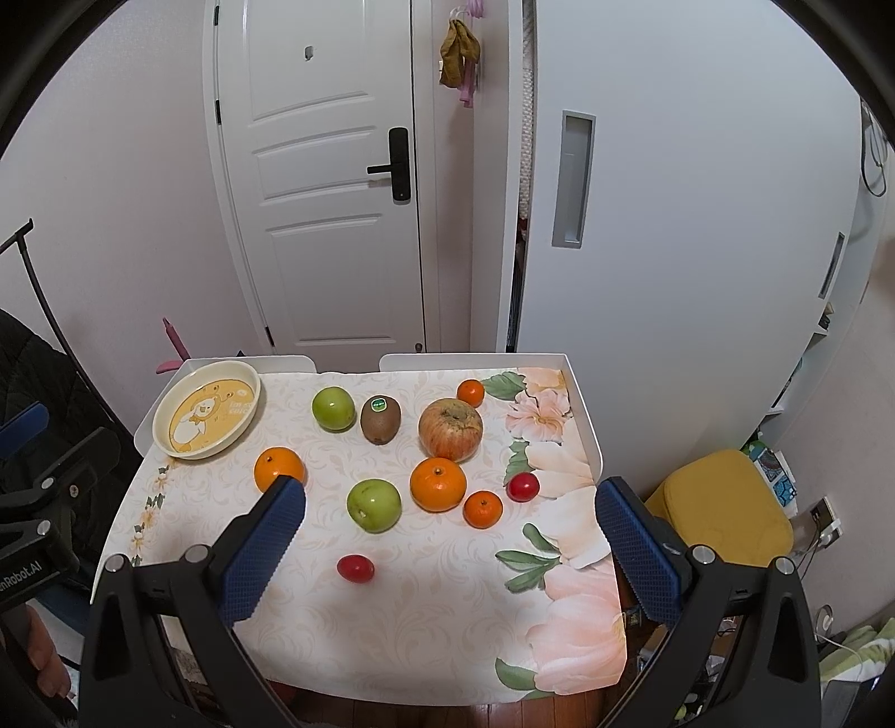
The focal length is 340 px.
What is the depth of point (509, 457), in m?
0.39
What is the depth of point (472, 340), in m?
1.32
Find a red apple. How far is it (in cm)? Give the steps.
Pixel: (451, 429)
Opposite edges: (419, 422), (482, 436)
Span in the image = √((482 - 419)² + (436 - 422)²) = 65 px
Actual span ≈ 6.9 cm
Distance from the camera = focal length × actual span / span in the image = 340 × 6.9 / 65 = 36.1 cm
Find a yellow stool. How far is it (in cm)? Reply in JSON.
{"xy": [722, 504], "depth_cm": 60.5}
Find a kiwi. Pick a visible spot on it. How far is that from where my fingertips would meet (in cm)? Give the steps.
Where the fingertips would meet: at (451, 476), depth ≈ 12.9 cm
Kiwi: at (381, 419), depth ≈ 39.8 cm
Ahead = object depth - fingertip depth = 39.8 - 12.9 = 26.9 cm
Right of the fingertips ≈ -8.0 cm
Down from the fingertips ≈ 0.7 cm
Straight-line distance = √(ahead² + right² + down²) = √(26.9² + (-8.0)² + 0.7²) = 28.1 cm
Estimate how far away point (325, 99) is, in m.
0.82
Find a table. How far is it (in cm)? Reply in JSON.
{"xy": [550, 448], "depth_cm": 39.6}
